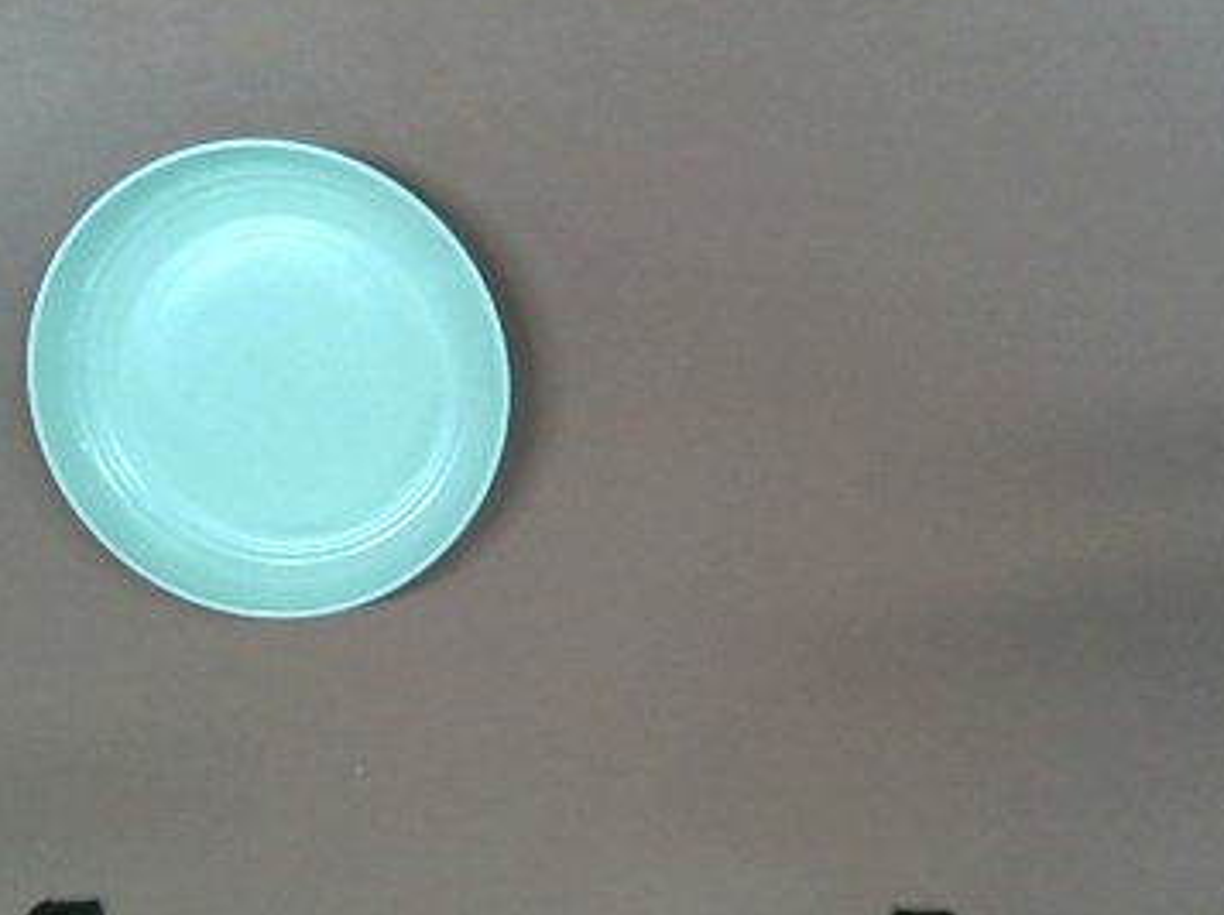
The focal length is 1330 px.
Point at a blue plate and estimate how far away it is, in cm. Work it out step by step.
Position in the image: (265, 347)
Edge pixels: (29, 378), (509, 378)
Size in the image = 509 - 29 = 480 px
Real size ≈ 19.8 cm
Distance = focal length · real size / size in the image = 1330 · 19.8 / 480 = 54.9 cm
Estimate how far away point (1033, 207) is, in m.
0.55
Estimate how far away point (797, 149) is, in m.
0.55
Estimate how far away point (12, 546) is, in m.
0.59
